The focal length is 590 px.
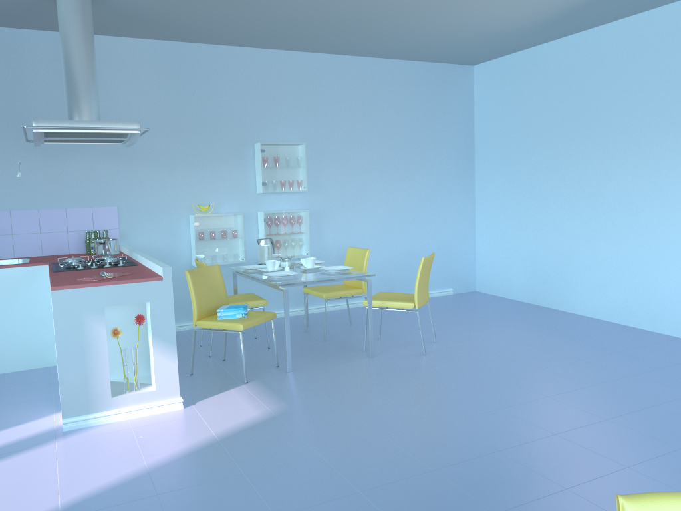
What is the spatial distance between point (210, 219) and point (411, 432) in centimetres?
293

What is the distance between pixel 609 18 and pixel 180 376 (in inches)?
171

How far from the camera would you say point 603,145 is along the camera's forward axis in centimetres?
495

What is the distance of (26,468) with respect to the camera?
8.64 feet

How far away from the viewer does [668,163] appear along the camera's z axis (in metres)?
4.41

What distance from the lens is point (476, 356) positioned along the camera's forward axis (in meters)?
4.13

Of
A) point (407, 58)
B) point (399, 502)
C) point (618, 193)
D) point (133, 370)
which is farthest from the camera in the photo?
point (407, 58)

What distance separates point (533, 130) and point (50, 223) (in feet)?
14.4

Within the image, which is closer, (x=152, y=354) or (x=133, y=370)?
(x=152, y=354)

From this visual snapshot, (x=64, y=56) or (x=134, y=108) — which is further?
(x=134, y=108)

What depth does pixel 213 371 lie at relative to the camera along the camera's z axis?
3.99 metres

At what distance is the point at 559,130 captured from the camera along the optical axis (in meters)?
5.38

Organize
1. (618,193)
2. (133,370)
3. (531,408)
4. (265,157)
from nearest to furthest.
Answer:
(531,408) < (133,370) < (618,193) < (265,157)

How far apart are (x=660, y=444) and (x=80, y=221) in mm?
4298

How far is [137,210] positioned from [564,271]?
3854 millimetres

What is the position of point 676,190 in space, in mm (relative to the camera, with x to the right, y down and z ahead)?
(2492, -481, 4372)

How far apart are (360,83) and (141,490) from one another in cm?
448

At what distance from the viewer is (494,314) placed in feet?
17.9

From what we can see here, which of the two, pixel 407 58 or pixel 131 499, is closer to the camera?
pixel 131 499

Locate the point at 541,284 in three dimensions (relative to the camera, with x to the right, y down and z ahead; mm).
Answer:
(1957, 282, 5756)

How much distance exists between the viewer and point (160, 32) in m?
4.74

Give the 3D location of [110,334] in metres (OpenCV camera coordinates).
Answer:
(-1.34, 0.46, 3.44)

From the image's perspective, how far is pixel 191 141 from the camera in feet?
16.9
